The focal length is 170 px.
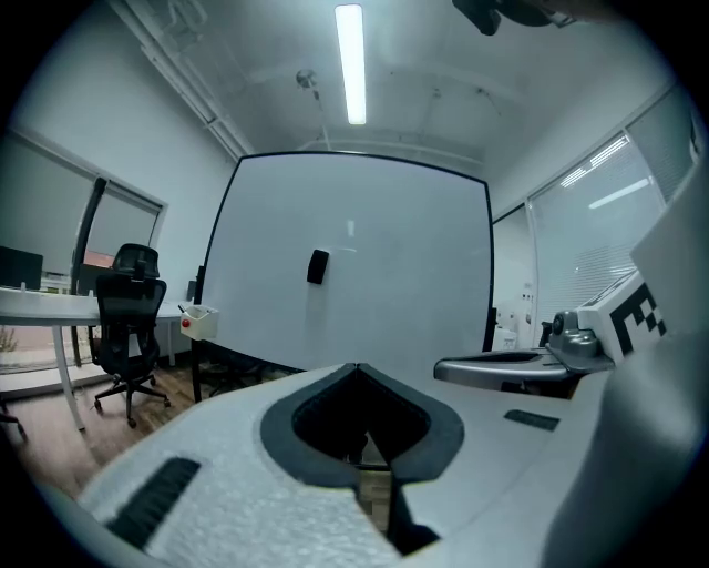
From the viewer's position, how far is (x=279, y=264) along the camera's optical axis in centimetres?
55.8

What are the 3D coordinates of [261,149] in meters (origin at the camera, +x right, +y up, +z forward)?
(-1.577, 2.255, 2.147)

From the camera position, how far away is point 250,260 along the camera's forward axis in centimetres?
56.0

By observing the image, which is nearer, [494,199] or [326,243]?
[326,243]

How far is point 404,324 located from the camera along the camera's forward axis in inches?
21.20

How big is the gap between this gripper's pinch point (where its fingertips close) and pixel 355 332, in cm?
44.1

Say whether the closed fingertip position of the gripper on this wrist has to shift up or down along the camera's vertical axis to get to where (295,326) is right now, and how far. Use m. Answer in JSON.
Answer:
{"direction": "down", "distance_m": 0.095}

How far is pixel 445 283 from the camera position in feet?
1.80

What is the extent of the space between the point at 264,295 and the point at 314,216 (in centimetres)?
33.4

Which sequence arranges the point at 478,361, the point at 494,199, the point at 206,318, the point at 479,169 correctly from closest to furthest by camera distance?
the point at 478,361 → the point at 206,318 → the point at 494,199 → the point at 479,169

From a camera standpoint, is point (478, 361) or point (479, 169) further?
point (479, 169)

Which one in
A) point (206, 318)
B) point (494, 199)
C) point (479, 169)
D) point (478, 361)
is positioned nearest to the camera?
point (478, 361)

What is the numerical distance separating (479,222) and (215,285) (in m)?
1.09

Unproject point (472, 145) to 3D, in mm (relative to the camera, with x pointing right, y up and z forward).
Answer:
(1694, 1996, 1721)

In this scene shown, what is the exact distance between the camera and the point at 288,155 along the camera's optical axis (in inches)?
23.60

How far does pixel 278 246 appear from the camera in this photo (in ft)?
1.85

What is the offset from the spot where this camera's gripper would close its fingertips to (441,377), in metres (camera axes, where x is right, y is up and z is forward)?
(0.066, -0.028, 0.014)

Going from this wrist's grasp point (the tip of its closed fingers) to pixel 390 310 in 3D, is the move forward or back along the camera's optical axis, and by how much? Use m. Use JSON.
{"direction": "forward", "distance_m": 0.433}

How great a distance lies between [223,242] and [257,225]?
171 mm

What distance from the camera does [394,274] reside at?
21.77 inches

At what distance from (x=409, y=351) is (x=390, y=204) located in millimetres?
524

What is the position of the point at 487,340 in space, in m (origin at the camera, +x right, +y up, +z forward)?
(0.508, -0.219, 0.527)

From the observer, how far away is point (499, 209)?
5.416 feet

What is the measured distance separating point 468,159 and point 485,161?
0.28 meters

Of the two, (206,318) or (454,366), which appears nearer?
(454,366)

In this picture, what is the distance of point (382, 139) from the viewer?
2.02m

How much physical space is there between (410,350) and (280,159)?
928 mm
